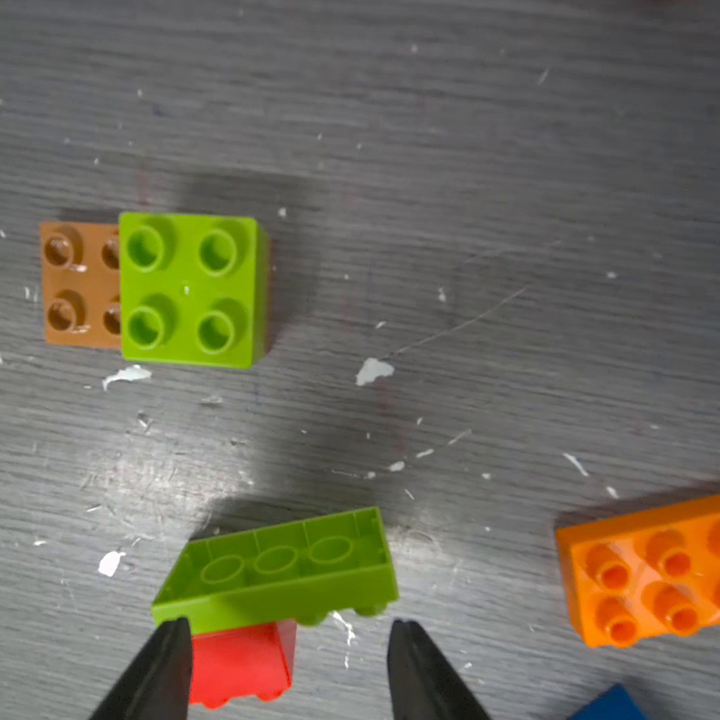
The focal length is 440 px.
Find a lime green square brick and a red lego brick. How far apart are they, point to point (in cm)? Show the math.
Lime green square brick: pixel (192, 261), depth ≈ 9.6 cm
Red lego brick: pixel (244, 658), depth ≈ 11.3 cm
Difference in the image plane ≈ 9.2 cm
Depth difference = 11.3 - 9.6 = 1.7 cm
Distance = sqrt(difference in the image plane^2 + depth difference^2) = sqrt(9.2^2 + 1.7^2) = 9.4 cm
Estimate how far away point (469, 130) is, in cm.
11.2
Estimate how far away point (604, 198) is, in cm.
11.2
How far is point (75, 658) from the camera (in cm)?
15.3
